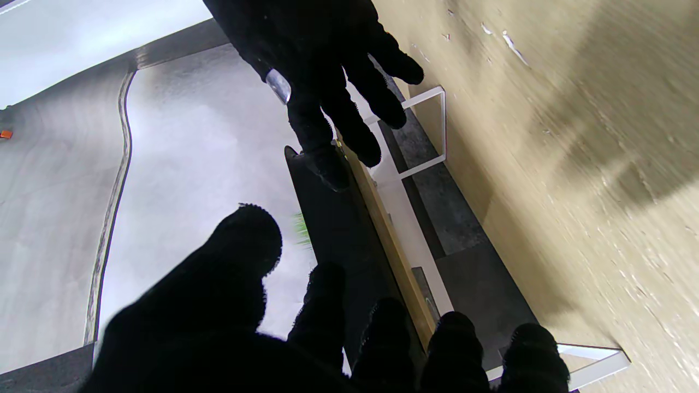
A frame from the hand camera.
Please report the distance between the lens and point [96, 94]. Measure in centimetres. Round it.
84 cm.
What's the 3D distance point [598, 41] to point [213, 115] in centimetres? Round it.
78 cm.
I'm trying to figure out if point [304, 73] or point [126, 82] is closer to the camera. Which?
Point [304, 73].
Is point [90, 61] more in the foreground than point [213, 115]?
No.
